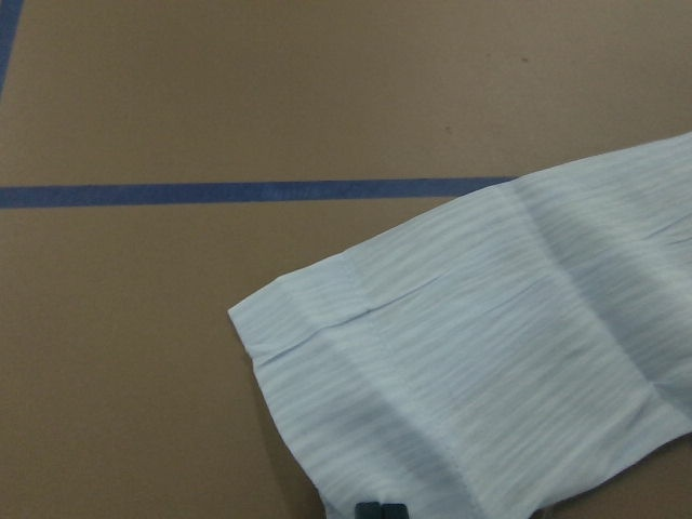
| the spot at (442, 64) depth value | 26 cm |
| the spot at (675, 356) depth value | 20 cm |
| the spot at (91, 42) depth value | 24 cm |
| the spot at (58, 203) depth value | 20 cm |
